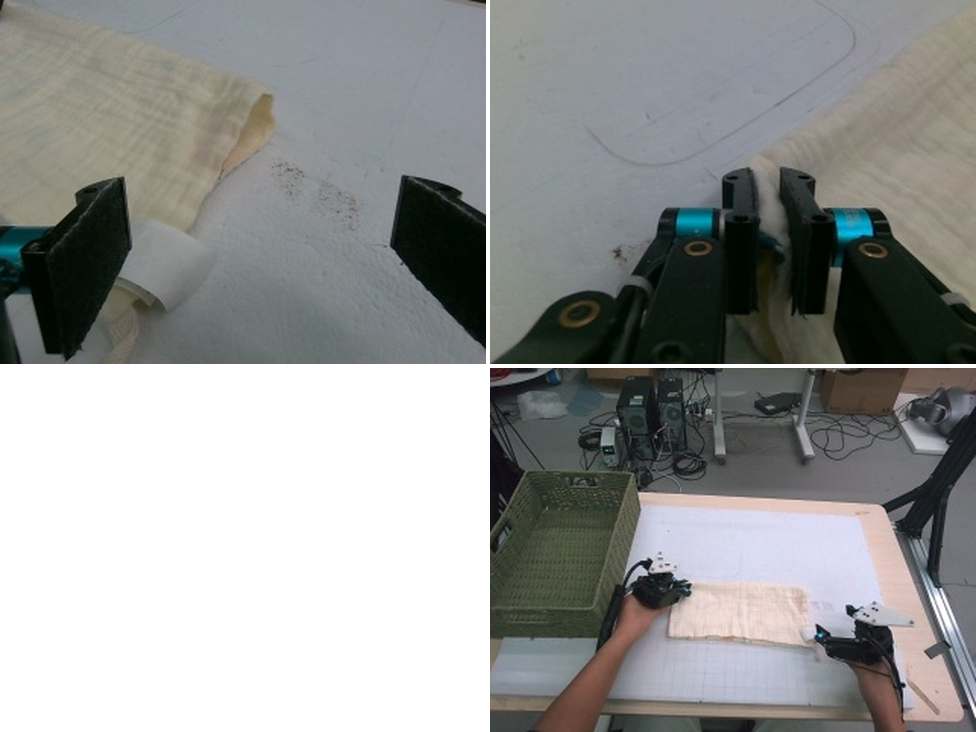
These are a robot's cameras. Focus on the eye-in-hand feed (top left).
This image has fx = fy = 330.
Q: Depth to the white tag @ column 165, row 262, please. I need it in cm. Just the number.
A: 12.9
Q: What's the distance to the cloth @ column 79, row 129 from the camera position, in cm? Just the number.
A: 18.8
Q: How much distance separates the camera from the point at column 281, row 287, in cm? Just the number.
A: 13.4
Q: am i right that the point at column 52, row 50 is further from camera than the point at column 152, row 284
(Y/N)
A: Y.
